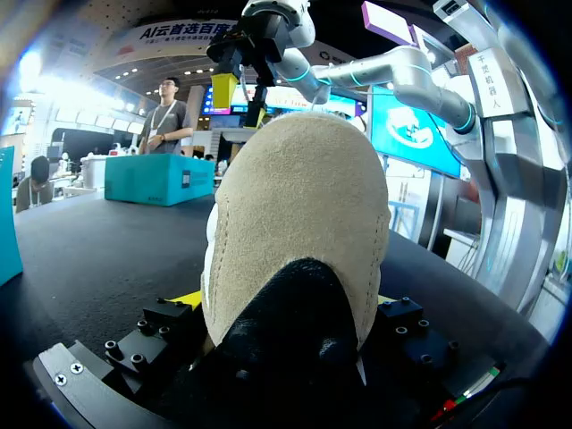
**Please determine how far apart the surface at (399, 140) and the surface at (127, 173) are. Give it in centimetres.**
178.5 cm

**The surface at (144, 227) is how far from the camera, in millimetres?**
265 mm

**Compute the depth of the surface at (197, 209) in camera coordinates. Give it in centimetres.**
45.3 cm

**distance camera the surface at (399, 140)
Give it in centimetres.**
129.9 cm

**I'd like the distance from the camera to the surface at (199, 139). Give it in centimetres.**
619.0 cm

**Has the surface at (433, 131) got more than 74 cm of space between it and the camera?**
yes

